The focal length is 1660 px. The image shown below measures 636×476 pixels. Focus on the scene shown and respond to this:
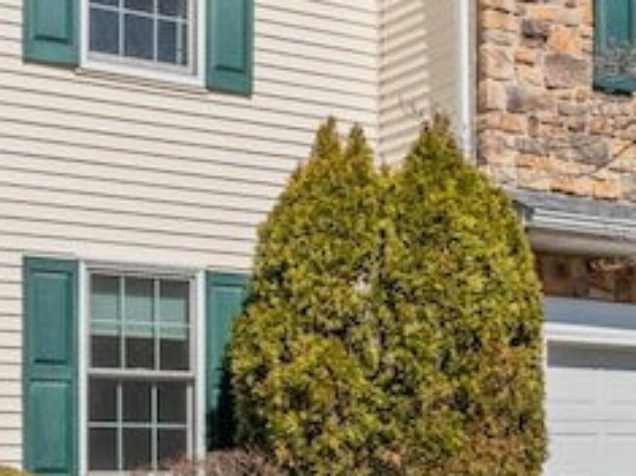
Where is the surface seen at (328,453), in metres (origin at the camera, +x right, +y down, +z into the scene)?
(0.07, 1.35, 10.45)

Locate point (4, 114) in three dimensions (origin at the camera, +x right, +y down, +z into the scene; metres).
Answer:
(-2.06, -0.81, 10.81)

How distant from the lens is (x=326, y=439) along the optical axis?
410 inches

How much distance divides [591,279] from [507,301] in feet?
4.44

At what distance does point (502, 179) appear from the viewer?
11557 mm

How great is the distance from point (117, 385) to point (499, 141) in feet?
10.3

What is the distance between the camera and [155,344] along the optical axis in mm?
11272

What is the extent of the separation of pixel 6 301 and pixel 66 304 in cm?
40

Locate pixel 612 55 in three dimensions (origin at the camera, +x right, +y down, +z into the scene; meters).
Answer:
(2.16, -1.34, 12.23)

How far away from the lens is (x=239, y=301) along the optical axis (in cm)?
1162

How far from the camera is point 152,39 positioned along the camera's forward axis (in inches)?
454

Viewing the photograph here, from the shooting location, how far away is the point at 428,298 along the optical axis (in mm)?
10378

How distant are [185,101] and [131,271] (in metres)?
1.28

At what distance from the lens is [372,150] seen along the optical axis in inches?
480

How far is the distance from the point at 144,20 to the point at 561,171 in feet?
10.4

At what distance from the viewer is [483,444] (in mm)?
10199

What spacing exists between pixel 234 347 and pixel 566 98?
306 centimetres

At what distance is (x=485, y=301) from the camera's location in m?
10.3
